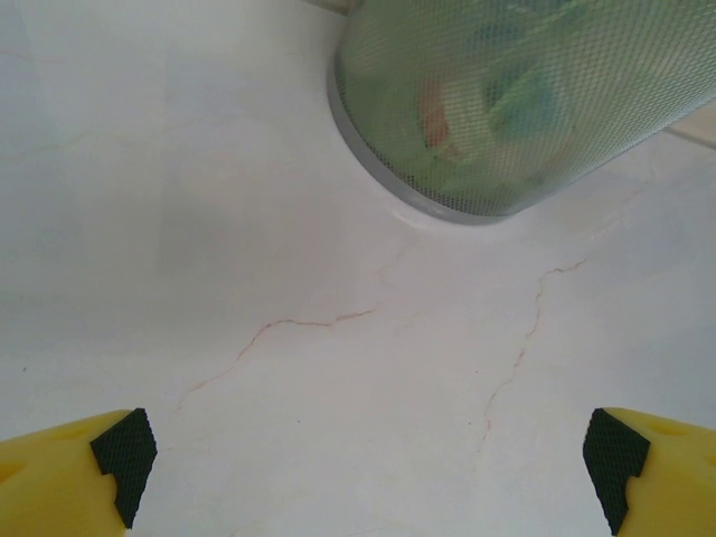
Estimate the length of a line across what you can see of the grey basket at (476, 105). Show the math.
Real size ~ 22.2 cm
Edges: (333, 111), (689, 111)
Size in pixels = 689 - 333 = 356 px
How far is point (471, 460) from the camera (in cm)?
27.1
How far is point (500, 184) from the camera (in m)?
0.29
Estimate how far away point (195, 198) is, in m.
0.27
